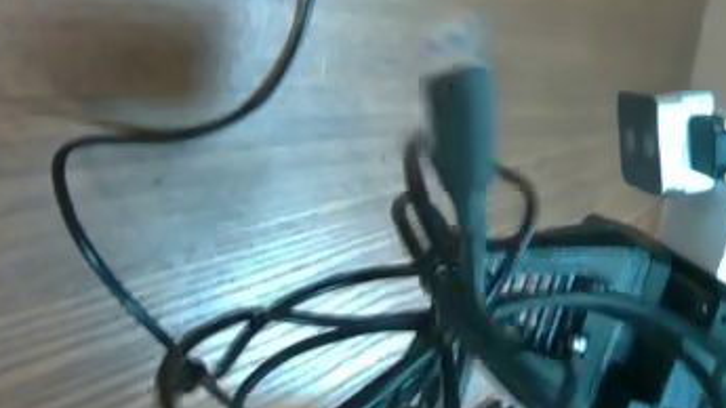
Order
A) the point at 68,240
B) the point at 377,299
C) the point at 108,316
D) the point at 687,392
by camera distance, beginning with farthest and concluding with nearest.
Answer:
the point at 377,299 → the point at 108,316 → the point at 68,240 → the point at 687,392

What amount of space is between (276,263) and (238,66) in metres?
0.100

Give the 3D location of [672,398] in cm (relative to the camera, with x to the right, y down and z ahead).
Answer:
(10.7, 6.8, 22.5)

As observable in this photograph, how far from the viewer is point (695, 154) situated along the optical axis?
0.783 ft

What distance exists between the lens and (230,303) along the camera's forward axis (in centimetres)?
32.8

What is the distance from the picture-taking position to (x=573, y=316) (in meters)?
0.239

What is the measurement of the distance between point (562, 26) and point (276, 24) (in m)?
0.278

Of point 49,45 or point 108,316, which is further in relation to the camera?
point 108,316

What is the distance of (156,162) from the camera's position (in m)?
0.278

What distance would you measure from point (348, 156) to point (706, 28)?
1.978ft

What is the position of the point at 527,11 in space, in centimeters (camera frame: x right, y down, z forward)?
(11.3, -13.2, 45.6)

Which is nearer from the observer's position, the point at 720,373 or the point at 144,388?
the point at 720,373

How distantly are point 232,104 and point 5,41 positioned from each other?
0.295 ft

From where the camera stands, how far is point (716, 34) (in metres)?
0.755

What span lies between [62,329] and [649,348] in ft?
0.703

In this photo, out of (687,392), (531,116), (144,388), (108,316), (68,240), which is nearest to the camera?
(687,392)

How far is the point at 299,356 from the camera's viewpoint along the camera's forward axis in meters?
0.374

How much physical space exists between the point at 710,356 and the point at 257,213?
0.663 feet

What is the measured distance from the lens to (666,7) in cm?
65.9

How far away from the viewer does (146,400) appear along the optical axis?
1.004 feet

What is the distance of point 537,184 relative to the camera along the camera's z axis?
1.773 feet

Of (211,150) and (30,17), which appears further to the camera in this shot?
(211,150)

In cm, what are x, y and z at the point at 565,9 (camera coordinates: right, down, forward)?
(15.2, -14.6, 49.7)
